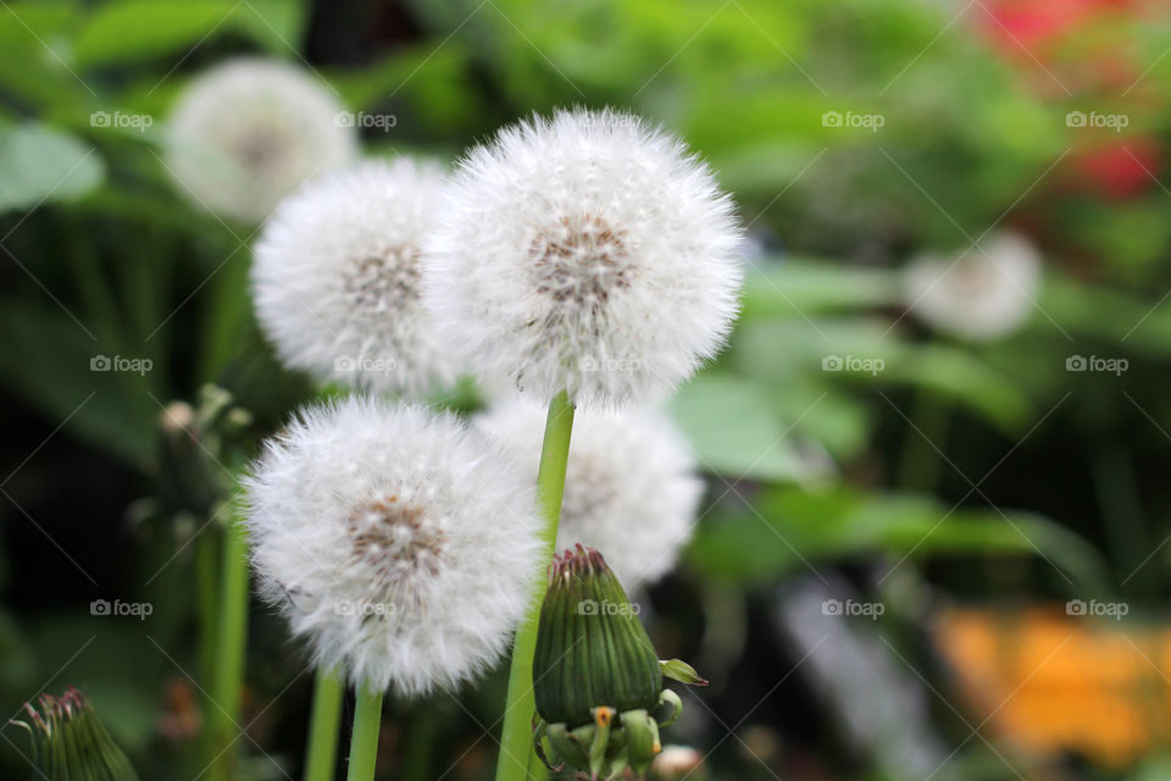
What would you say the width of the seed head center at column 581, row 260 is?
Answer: 1.3 centimeters
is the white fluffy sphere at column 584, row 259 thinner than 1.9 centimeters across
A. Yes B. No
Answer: B. No
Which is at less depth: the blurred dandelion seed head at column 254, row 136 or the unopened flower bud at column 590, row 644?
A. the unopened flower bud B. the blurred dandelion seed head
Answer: A. the unopened flower bud
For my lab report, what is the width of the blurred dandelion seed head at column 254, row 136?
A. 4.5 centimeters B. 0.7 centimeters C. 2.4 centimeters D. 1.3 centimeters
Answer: A. 4.5 centimeters
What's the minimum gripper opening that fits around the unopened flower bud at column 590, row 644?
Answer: 1.5 centimeters
